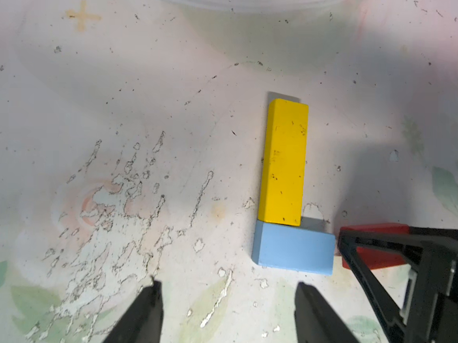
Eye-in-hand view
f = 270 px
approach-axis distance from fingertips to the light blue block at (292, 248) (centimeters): 8
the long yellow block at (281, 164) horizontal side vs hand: right
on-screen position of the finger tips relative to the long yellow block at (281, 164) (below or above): below
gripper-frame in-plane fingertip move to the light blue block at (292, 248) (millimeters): 46 to the right / 70 down
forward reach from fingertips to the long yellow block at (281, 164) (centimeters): 11
